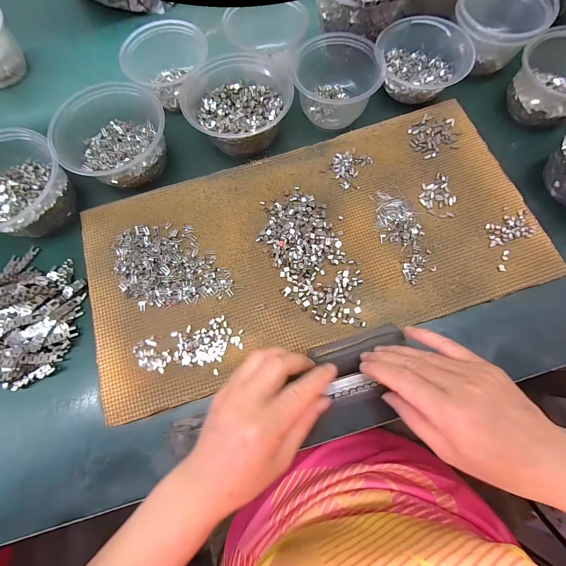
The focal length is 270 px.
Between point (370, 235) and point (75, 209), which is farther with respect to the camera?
point (75, 209)

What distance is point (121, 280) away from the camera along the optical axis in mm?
318

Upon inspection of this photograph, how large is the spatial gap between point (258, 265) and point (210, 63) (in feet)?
0.922

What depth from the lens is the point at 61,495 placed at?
0.869ft

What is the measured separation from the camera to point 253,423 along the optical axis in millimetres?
196

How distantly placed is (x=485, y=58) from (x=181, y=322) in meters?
0.524

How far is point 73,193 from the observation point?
36.4 centimetres

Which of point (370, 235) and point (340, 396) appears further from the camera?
point (370, 235)

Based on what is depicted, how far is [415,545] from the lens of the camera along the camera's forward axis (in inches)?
7.47

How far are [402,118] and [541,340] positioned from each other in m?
0.318

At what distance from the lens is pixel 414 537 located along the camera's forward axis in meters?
0.197

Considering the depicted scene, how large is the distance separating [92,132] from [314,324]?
381mm

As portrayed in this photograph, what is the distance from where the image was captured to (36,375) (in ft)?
0.957

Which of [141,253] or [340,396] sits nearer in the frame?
[340,396]

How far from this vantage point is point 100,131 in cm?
36.2

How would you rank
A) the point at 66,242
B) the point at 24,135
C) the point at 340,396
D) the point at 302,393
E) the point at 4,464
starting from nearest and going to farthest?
the point at 302,393 → the point at 340,396 → the point at 4,464 → the point at 24,135 → the point at 66,242

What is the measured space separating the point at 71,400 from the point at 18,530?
11.8cm

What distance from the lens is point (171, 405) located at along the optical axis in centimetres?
28.1

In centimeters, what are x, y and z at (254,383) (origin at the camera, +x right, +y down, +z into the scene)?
(-2.3, 8.0, 21.4)

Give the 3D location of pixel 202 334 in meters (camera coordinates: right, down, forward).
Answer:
(-0.089, 0.057, 0.298)

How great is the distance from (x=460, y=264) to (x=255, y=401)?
0.893ft

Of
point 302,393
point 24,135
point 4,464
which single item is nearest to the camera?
point 302,393

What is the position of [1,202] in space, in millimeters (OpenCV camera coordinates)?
(-360, -102, 346)
